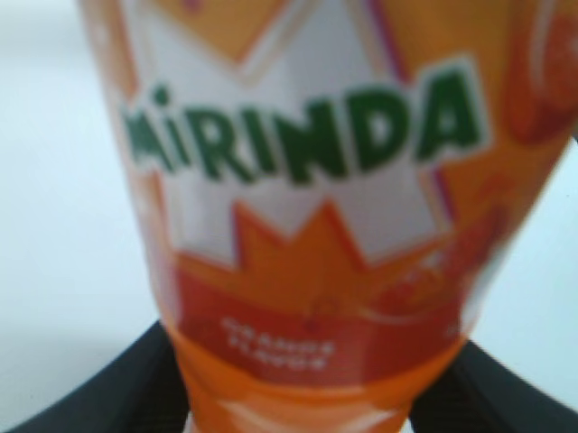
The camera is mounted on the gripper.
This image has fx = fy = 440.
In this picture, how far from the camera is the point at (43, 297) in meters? 0.180
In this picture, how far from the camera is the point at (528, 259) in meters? 0.204
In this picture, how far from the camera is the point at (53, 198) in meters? 0.220
